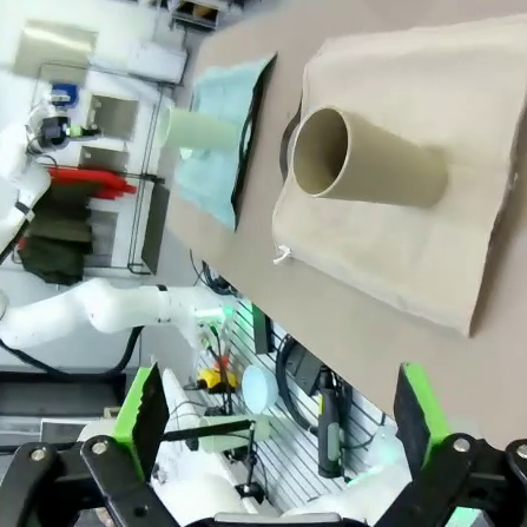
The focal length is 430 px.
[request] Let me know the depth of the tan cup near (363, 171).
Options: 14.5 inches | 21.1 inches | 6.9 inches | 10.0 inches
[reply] 14.5 inches
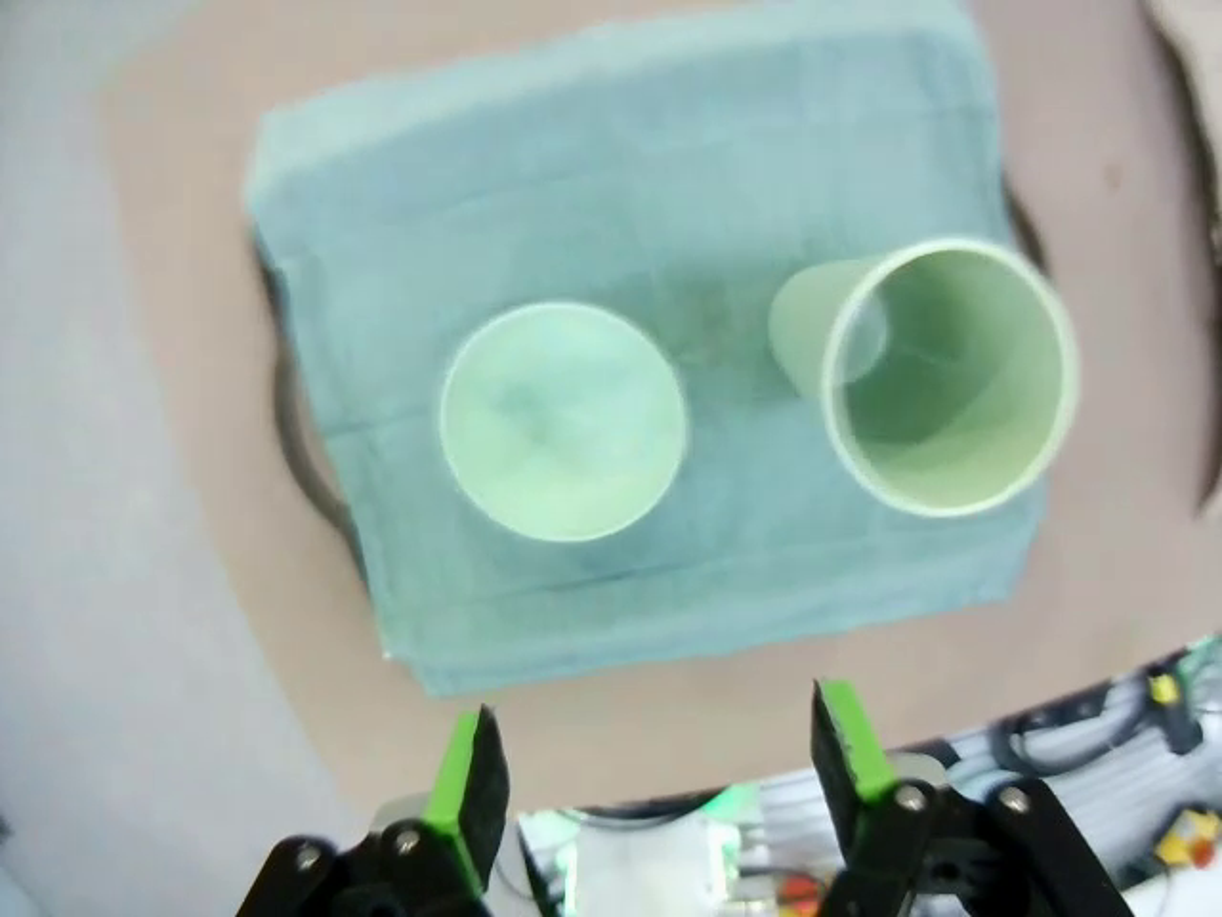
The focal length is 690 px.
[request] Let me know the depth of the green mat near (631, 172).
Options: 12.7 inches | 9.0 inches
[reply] 12.7 inches
